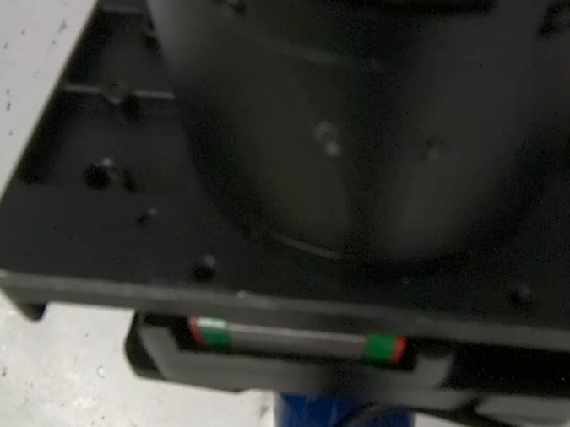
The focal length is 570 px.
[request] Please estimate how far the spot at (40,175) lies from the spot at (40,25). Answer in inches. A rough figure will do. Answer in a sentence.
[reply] In the real scene, the spot at (40,175) and the spot at (40,25) are separated by 5 in, point to point.
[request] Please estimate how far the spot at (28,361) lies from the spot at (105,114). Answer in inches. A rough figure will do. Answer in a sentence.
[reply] In the real scene, the spot at (28,361) and the spot at (105,114) are separated by 5 in, point to point.
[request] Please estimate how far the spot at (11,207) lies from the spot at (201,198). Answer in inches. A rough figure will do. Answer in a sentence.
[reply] In the real scene, the spot at (11,207) and the spot at (201,198) are separated by 1 in, point to point.
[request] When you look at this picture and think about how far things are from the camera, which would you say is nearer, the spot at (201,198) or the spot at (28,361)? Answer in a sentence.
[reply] Out of the spot at (201,198) and the spot at (28,361), closest to the camera is the spot at (201,198).
